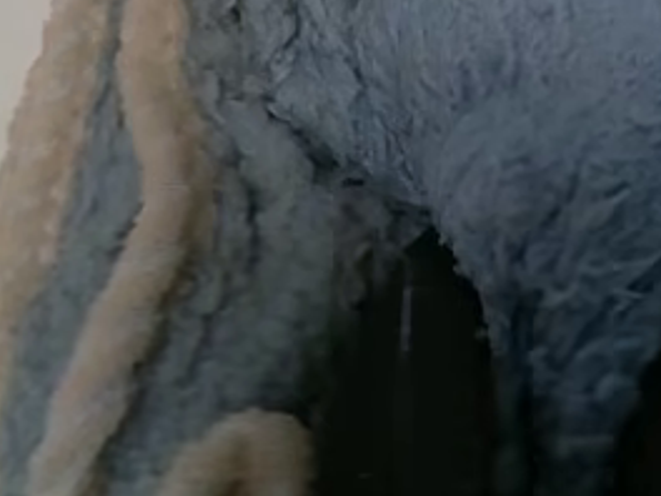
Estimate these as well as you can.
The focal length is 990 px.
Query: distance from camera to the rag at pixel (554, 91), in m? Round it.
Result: 0.09 meters
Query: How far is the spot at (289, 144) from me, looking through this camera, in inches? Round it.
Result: 4 inches
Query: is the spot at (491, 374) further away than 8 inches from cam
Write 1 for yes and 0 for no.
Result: 0
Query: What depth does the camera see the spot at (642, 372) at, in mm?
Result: 85 millimeters
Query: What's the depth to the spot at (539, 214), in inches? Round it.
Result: 3 inches
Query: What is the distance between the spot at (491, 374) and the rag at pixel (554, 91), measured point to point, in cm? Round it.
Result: 3 centimeters
